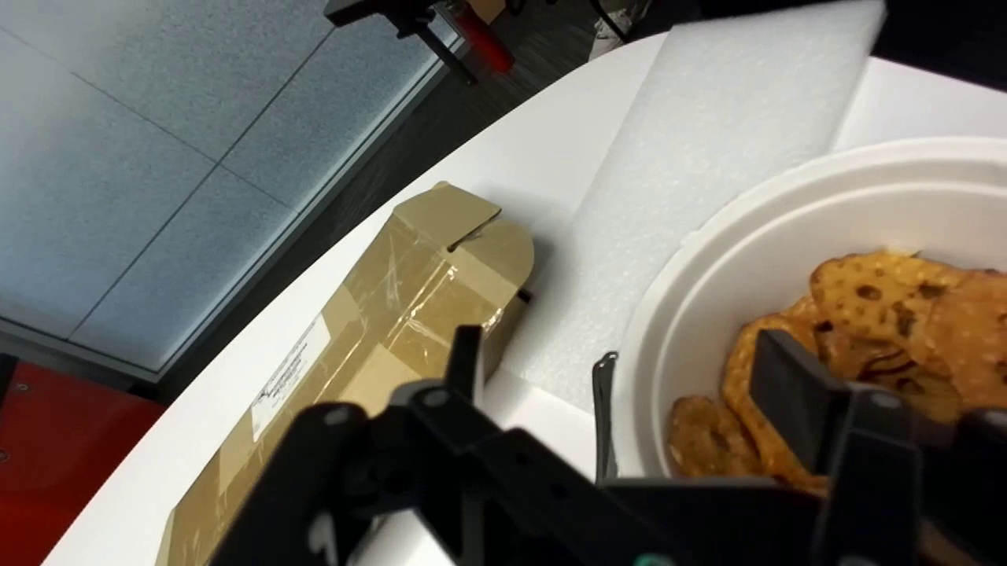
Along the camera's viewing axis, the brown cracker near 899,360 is 7.0 inches out.
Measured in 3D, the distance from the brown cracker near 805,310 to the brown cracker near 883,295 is 1.1 inches.
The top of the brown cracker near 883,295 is 0.9 inches above the tabletop.
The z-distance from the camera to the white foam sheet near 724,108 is 11.6 inches.
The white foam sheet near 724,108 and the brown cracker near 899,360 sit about 6.4 inches from each other.
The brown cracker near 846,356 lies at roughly 7.3 inches from the camera.
